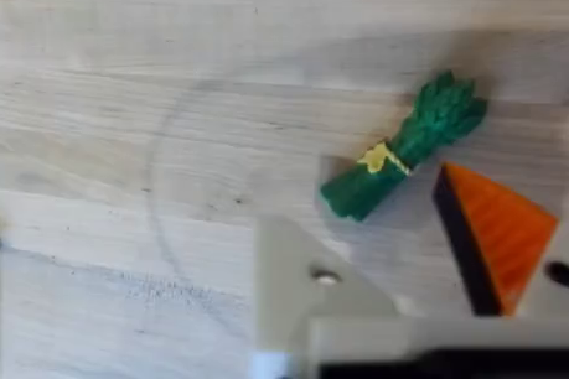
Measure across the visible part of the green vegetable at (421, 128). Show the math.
Actual span: about 9.7 cm
Edge pixels: (328, 205), (475, 85)
Apparent span = sqrt((475 - 328)^2 + (205 - 85)^2) = 190 px
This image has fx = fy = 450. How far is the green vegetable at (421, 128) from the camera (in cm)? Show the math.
Depth = focal length * actual span / apparent span = 450 * 9.7 / 190 = 23.0 cm
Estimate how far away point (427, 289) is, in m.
0.26
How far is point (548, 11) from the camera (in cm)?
23.1
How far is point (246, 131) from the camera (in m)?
0.28
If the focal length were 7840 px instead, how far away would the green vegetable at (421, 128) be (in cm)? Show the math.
Depth = focal length * actual span / apparent span = 7840 * 9.7 / 190 = 400.3 cm
